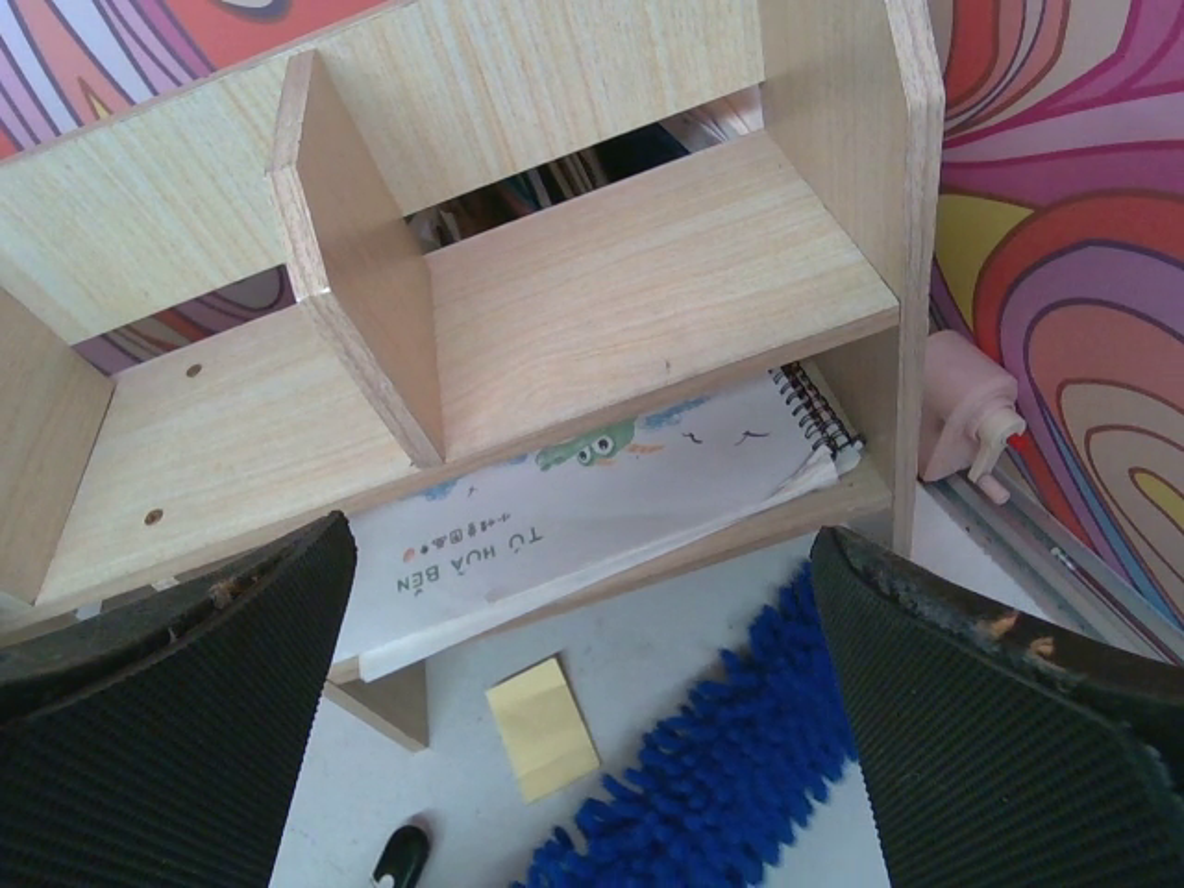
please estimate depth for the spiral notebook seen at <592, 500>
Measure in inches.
15.4
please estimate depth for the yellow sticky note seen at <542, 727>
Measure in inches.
18.3
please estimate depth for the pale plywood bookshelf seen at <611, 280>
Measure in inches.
12.6
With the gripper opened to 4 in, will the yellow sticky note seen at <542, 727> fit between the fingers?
yes
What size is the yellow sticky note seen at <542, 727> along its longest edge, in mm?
78
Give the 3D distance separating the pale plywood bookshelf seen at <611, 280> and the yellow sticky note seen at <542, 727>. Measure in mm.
291
